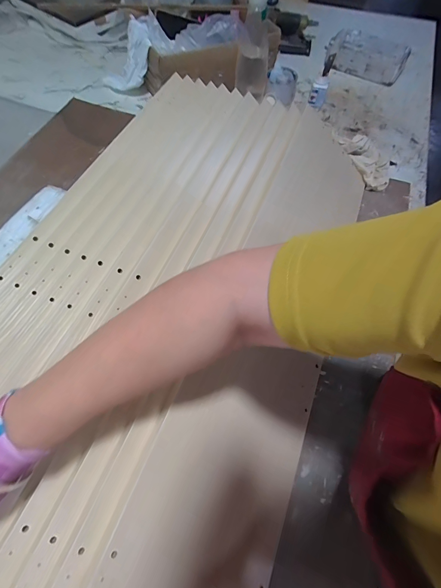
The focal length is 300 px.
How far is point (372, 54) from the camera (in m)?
0.754
